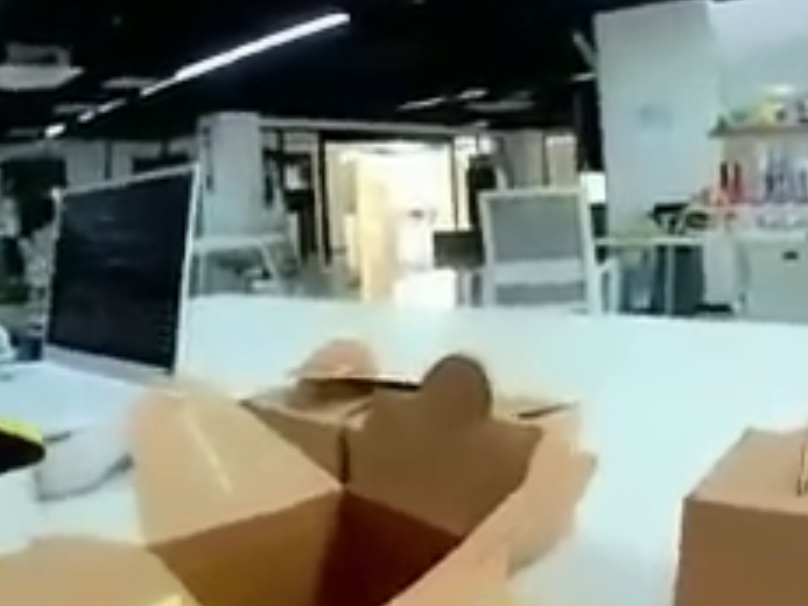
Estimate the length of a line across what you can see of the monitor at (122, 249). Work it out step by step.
True size ~ 22.9 cm
Edge pixels: (111, 365), (130, 180)
Apparent size = sqrt((130 - 111)**2 + (365 - 180)**2) = 186 px
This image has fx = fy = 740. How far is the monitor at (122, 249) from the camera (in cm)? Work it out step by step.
Depth = focal length * true size / apparent size = 740 * 22.9 / 186 = 91.1 cm
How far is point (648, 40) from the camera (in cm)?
465.9
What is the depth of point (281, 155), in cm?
542.7
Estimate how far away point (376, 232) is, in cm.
540.4
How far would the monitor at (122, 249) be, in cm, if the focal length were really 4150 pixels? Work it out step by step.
Depth = focal length * true size / apparent size = 4150 * 22.9 / 186 = 510.9 cm
